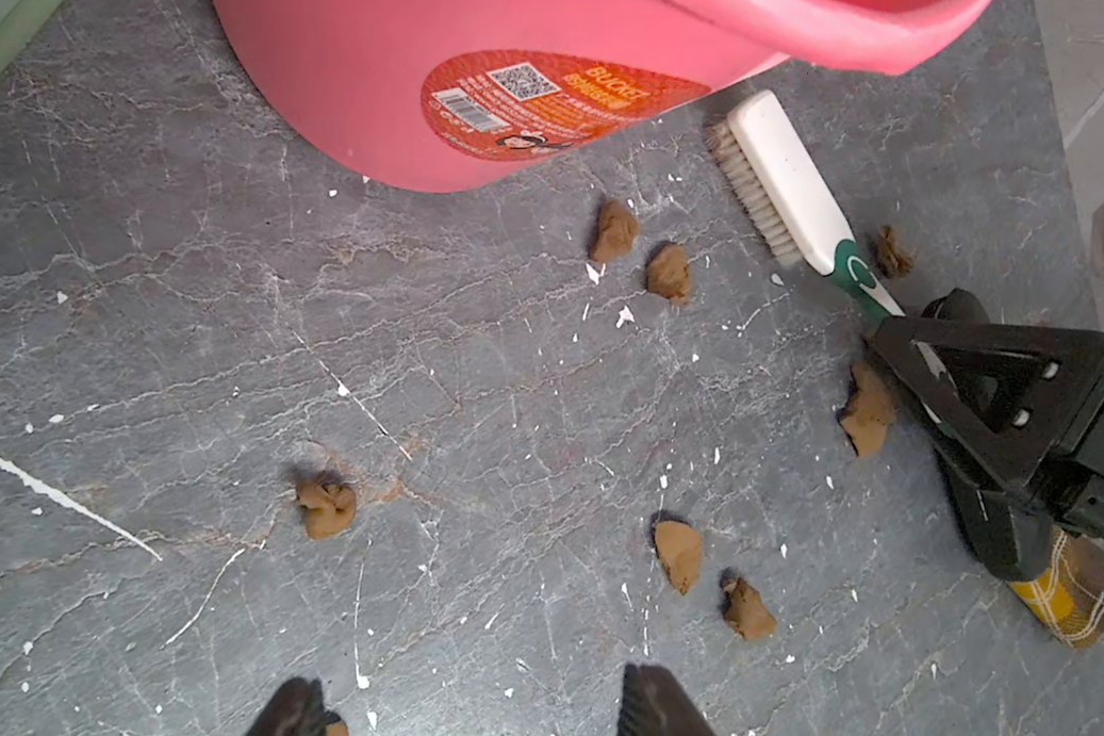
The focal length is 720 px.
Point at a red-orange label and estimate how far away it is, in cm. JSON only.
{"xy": [560, 103], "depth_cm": 17.9}
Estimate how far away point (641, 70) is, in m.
0.159
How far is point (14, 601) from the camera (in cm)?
20.2
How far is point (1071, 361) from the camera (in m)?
0.306
